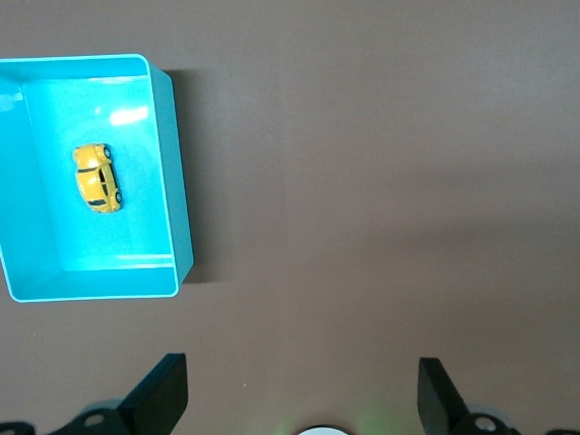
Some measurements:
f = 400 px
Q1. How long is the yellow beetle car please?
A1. About 10.2 cm

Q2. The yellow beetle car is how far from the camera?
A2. About 57.9 cm

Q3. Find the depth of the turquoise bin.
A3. About 64.3 cm

